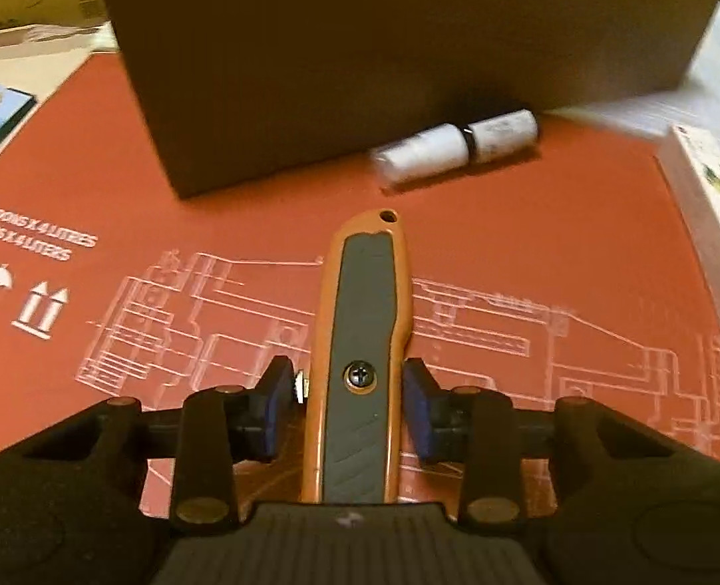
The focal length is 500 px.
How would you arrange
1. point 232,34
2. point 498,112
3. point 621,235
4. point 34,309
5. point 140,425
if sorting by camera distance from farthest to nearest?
point 498,112, point 621,235, point 34,309, point 232,34, point 140,425

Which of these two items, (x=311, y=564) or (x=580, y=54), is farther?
(x=580, y=54)

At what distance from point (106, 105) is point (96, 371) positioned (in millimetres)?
173

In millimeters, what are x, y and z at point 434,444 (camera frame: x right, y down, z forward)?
(16, 34, 106)

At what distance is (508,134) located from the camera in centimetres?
22.0

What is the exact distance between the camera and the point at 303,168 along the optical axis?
23.0cm

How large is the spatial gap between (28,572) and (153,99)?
0.552ft

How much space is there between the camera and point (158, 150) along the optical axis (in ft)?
0.62

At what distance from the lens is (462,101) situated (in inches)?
8.84

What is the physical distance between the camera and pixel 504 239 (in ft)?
0.70

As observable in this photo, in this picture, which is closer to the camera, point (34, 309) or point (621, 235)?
point (34, 309)

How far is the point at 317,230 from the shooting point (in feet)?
0.70

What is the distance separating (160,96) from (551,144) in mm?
196

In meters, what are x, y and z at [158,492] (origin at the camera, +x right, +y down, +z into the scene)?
(-0.067, 0.068, 0.148)

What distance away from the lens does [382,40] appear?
17.9 centimetres

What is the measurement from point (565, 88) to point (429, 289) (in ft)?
0.48

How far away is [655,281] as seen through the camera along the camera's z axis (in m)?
0.20

